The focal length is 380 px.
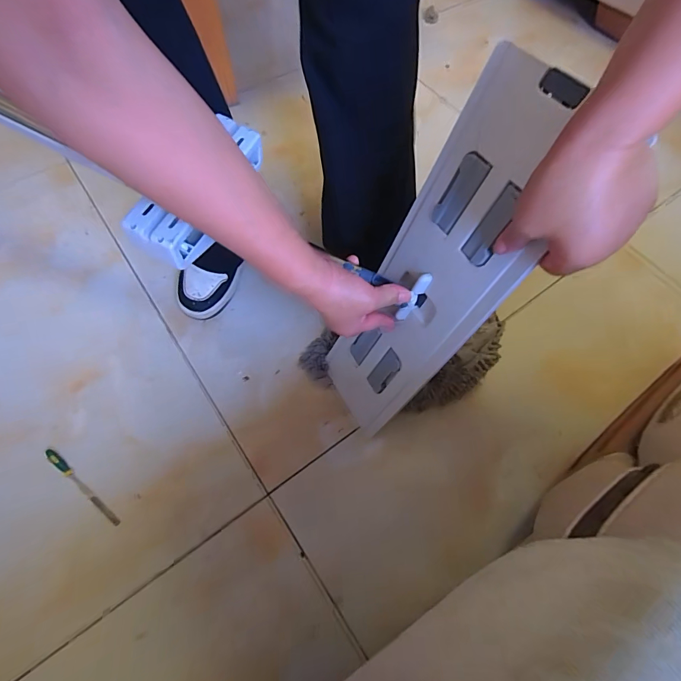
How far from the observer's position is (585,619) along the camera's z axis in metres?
0.177

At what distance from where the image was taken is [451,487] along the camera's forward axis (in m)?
0.537

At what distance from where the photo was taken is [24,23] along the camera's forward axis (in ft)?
0.584

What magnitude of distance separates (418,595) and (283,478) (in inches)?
9.01

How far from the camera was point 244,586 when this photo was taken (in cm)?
47.7

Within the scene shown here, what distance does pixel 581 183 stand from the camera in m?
0.236

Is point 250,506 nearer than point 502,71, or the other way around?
point 502,71

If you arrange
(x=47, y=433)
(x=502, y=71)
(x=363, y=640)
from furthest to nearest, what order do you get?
1. (x=47, y=433)
2. (x=363, y=640)
3. (x=502, y=71)

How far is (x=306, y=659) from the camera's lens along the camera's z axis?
453 mm

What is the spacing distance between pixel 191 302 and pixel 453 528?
0.520m

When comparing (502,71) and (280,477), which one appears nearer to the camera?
(502,71)

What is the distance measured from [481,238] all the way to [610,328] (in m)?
0.506

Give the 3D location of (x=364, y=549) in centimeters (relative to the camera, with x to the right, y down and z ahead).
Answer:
(3.3, 28.4, 51.2)

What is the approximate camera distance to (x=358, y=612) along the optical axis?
473 millimetres

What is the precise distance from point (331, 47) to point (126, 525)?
0.635 meters

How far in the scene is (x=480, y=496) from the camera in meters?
0.533

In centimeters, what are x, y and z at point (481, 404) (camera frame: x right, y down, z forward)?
(22.8, 10.3, 60.7)

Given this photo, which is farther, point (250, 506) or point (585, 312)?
point (585, 312)

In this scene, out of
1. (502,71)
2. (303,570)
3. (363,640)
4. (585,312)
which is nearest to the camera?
(502,71)

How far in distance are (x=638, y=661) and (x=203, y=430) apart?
0.529 m

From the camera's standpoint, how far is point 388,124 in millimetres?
455

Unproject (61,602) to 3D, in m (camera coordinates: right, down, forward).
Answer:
(-0.347, 0.327, 0.468)

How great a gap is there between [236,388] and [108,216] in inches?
17.38
